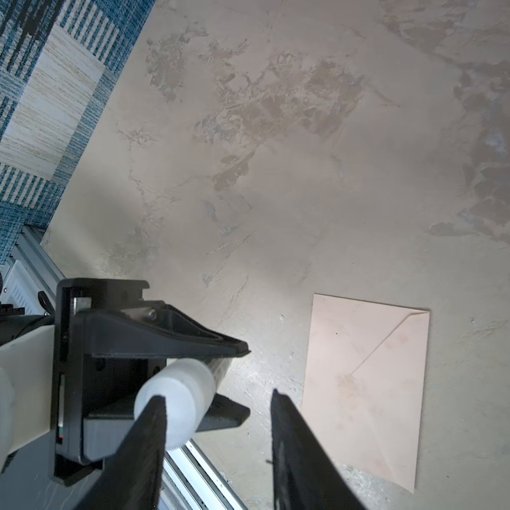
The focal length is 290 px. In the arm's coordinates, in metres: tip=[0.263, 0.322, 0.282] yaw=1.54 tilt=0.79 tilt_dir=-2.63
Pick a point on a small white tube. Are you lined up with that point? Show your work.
Small white tube: pixel (182, 383)
Going straight down, the gripper lands at: (324, 339)
Offset right in the image: about -0.020 m
Offset up in the image: about 0.004 m
Image right, in the arm's axes = (cos(yaw), sin(yaw)) = (cos(1.54), sin(1.54)) = (0.031, 1.000)
Image up, in the arm's axes = (-sin(yaw), cos(yaw)) = (-1.000, 0.031)
Move = offset right * image right + offset up * image up = -0.020 * (0.031, 1.000) + 0.004 * (-1.000, 0.031) = (-0.005, -0.020) m
Target = tip + move = (0.263, 0.322) + (-0.005, -0.020) = (0.258, 0.302) m
Distance to move = sqrt((-0.005)^2 + (-0.020)^2) = 0.021 m
Lined up (within 0.02 m)? 0.021 >= 0.02, so no
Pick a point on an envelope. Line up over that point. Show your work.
Envelope: pixel (361, 406)
Going straight down, the gripper lands at: (324, 339)
Offset right in the image: about 0.033 m
Offset up in the image: about -0.064 m
Image right, in the arm's axes = (cos(yaw), sin(yaw)) = (cos(1.54), sin(1.54)) = (0.031, 1.000)
Image up, in the arm's axes = (-sin(yaw), cos(yaw)) = (-1.000, 0.031)
Move = offset right * image right + offset up * image up = 0.033 * (0.031, 1.000) + (-0.064) * (-1.000, 0.031) = (0.065, 0.031) m
Target = tip + move = (0.263, 0.322) + (0.065, 0.031) = (0.328, 0.353) m
Distance to move = sqrt(0.065^2 + 0.031^2) = 0.072 m
Lined up already (within 0.02 m)? 0.072 >= 0.02, so no
